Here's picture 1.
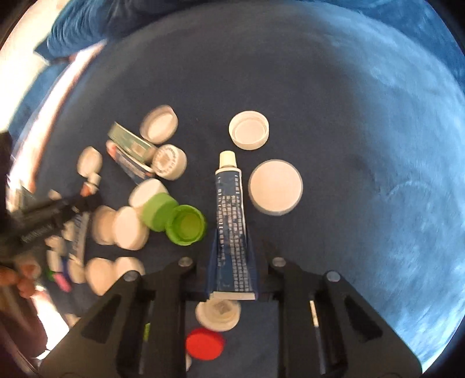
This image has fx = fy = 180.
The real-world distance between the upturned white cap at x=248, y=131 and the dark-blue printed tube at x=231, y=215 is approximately 8.2 centimeters.
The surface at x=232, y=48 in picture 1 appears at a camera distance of 19.6 centimeters.
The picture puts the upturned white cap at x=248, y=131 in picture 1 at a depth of 15.3 centimeters.
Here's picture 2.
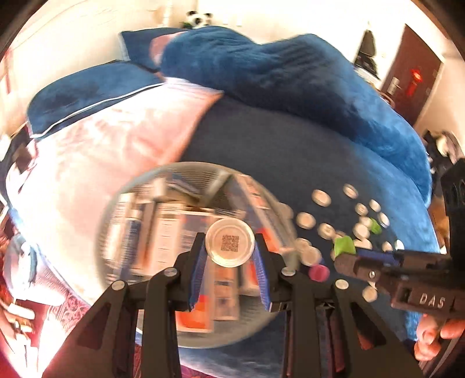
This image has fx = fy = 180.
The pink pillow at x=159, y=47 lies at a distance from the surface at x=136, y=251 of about 85.0 centimeters.
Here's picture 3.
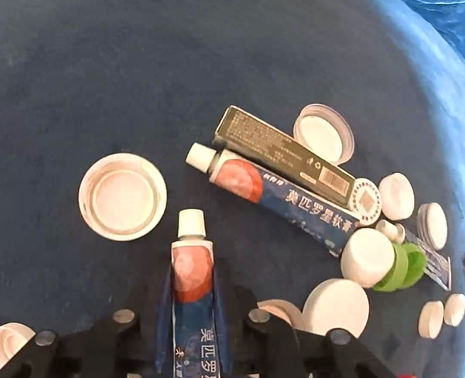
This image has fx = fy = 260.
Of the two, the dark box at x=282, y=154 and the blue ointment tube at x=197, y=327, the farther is the dark box.
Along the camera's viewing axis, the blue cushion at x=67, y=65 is 12.9 centimeters out.
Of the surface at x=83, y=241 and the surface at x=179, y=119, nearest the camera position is the surface at x=83, y=241.
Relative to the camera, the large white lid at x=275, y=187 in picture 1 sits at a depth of 12.9 centimeters.
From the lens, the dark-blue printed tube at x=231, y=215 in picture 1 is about 10.9 centimeters away.
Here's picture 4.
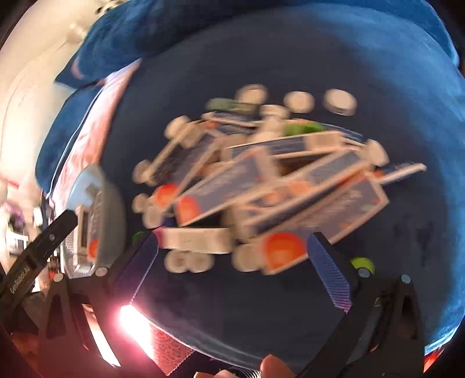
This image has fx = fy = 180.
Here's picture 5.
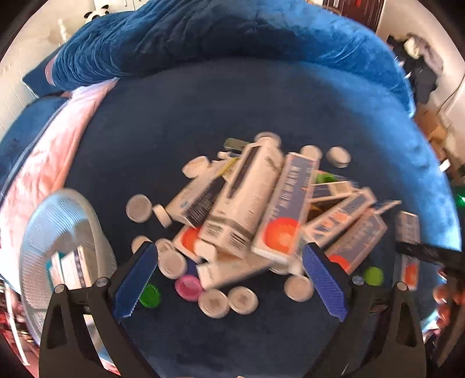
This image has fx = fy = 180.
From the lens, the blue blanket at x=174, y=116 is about 33.2 centimeters away.
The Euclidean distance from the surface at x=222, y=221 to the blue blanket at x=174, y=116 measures 27.0 centimeters.
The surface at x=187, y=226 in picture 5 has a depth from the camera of 20.4 centimeters.
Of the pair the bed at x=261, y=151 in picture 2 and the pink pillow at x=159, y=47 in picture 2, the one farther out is the pink pillow.
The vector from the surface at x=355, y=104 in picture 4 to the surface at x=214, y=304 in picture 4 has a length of 31.9 centimeters.
